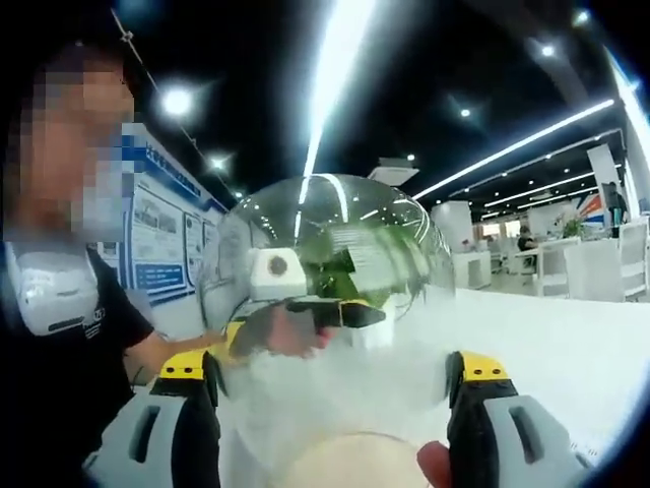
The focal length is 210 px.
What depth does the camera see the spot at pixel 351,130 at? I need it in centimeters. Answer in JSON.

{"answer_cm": 272.9}

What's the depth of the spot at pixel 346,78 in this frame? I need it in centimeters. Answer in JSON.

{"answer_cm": 176.7}

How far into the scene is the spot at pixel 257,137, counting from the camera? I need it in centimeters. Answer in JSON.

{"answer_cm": 260.6}

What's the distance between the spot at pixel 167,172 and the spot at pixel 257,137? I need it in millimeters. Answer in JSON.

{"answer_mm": 1349}

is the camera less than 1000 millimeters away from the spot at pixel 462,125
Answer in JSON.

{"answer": false}

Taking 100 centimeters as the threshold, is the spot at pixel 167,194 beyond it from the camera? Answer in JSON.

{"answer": true}

